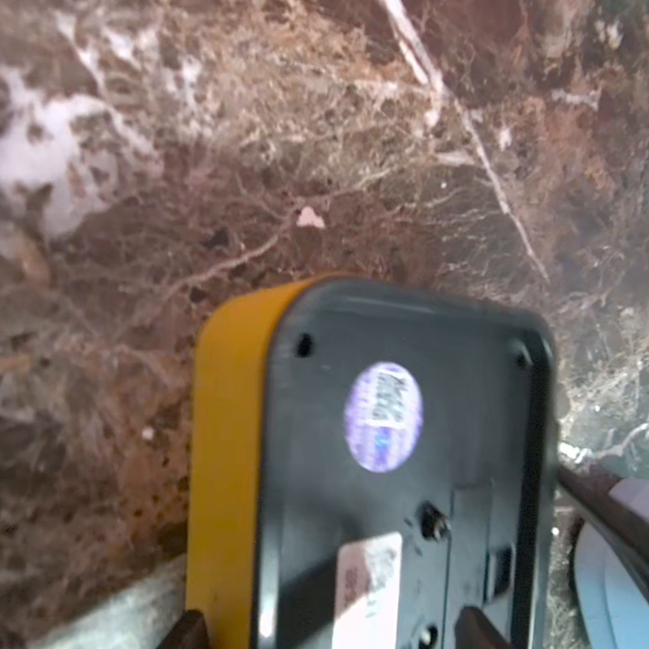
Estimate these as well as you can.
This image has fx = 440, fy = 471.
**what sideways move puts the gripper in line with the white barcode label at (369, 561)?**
0.9 centimeters to the right

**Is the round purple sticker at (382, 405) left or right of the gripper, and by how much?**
1.2 centimeters to the right

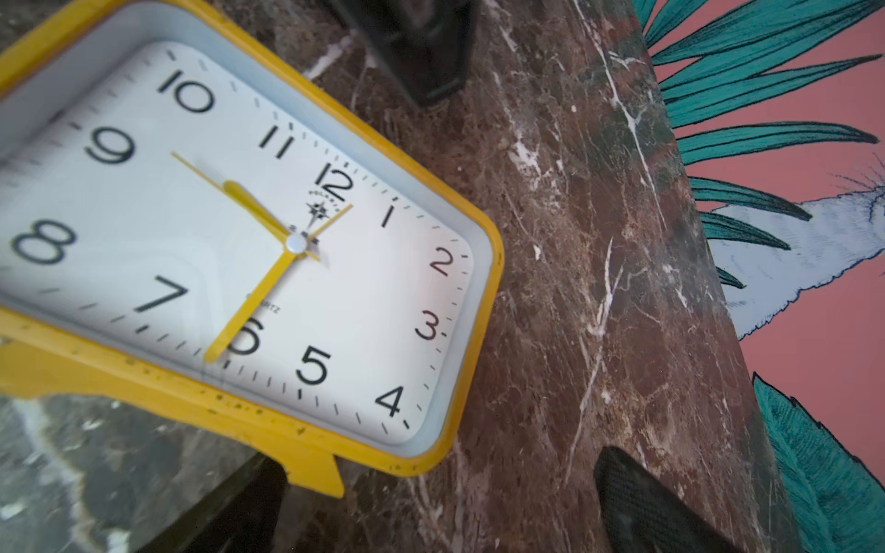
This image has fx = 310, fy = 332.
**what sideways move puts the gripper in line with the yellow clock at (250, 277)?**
7.2 centimeters to the left

